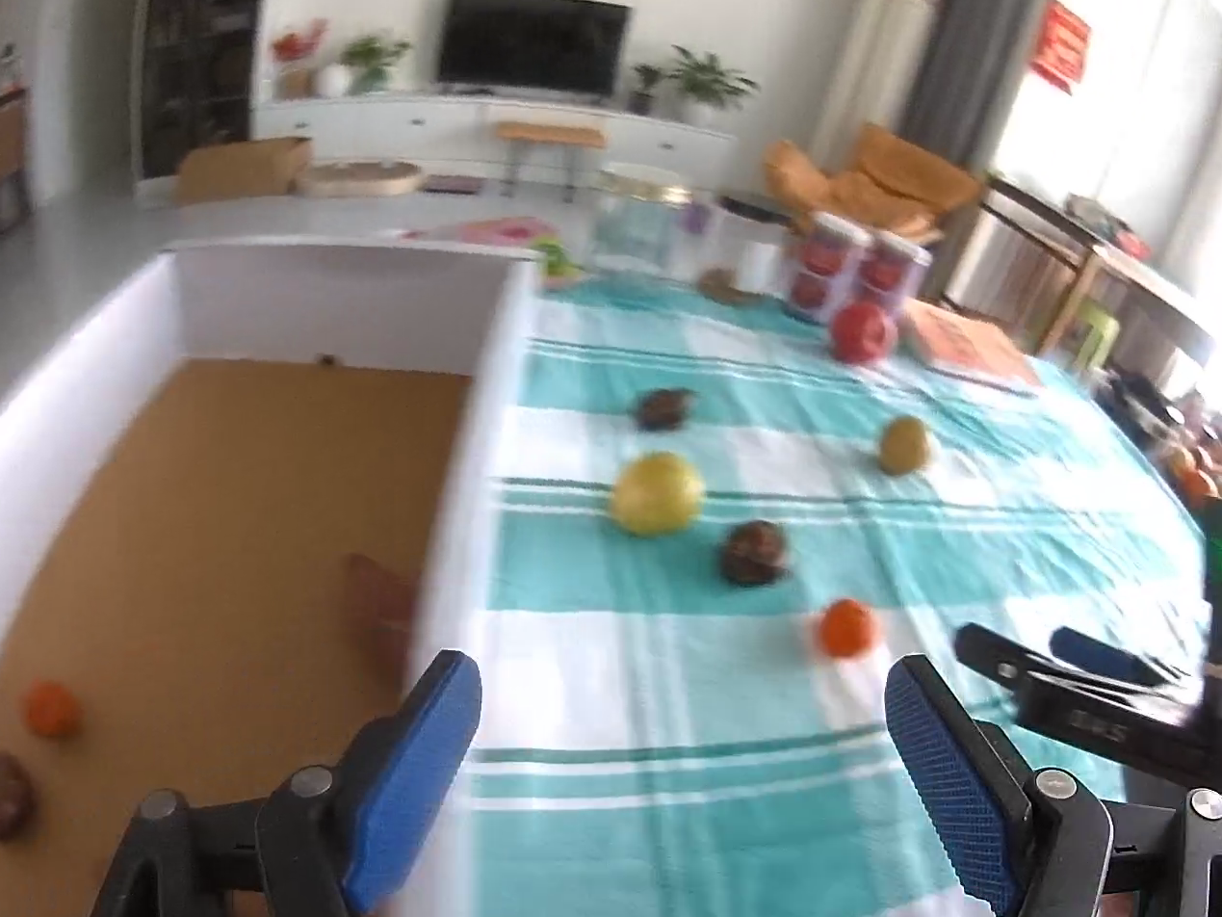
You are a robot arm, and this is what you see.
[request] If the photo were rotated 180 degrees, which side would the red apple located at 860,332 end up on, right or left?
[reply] left
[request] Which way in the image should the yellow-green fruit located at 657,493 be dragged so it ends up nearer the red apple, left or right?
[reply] right
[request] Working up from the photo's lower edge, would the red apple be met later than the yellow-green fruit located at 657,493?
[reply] yes
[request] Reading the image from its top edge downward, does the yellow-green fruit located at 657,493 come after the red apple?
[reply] yes
